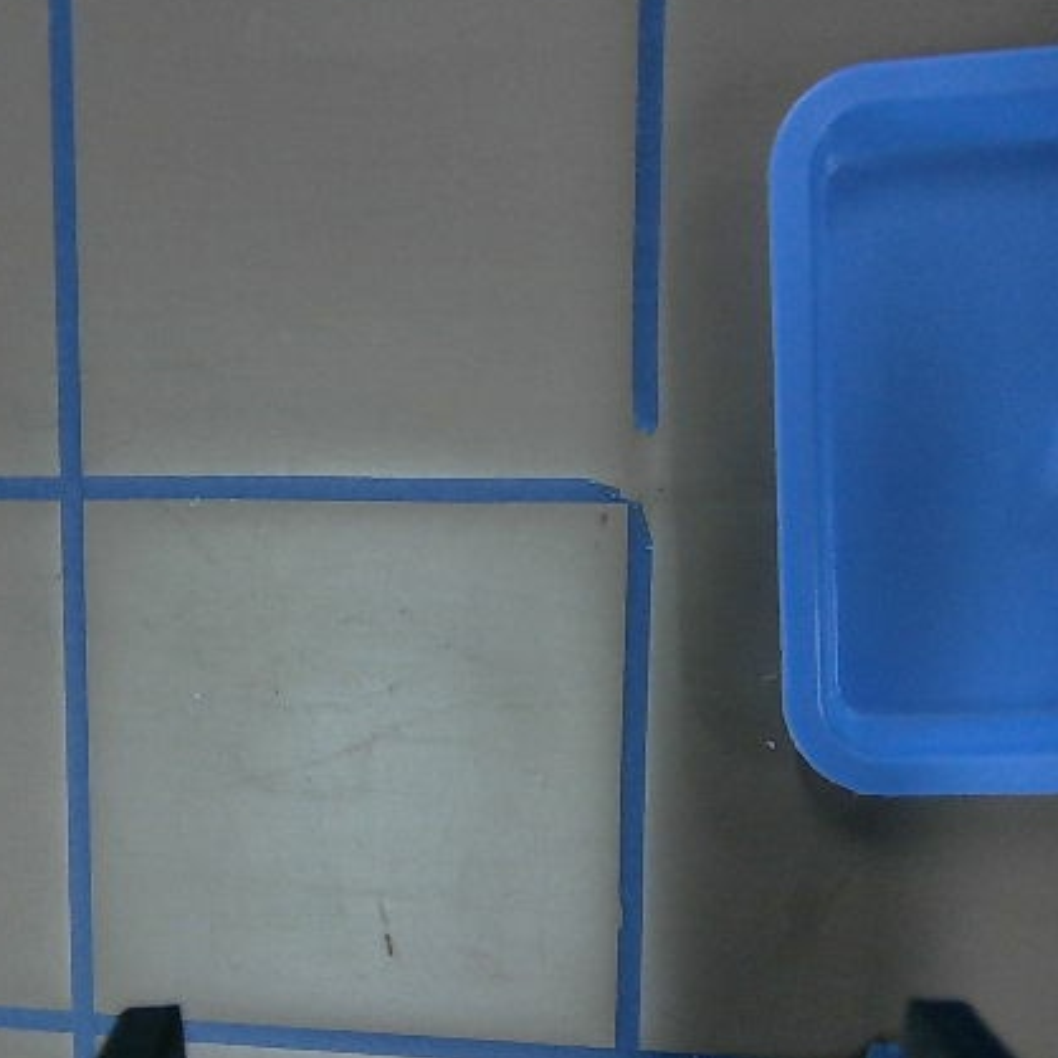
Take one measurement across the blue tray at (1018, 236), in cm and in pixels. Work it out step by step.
Physical size: about 26.3 cm
Edges: (1017, 51), (1017, 790)
Apparent size = 790 - 51 = 739 px
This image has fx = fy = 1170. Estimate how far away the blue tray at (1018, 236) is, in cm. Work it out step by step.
Depth = focal length * physical size / apparent size = 1170 * 26.3 / 739 = 41.6 cm
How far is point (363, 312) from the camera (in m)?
0.479
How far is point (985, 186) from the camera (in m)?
0.441
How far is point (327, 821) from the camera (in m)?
0.502
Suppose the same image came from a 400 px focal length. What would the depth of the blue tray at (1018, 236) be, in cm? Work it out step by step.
Depth = focal length * physical size / apparent size = 400 * 26.3 / 739 = 14.2 cm
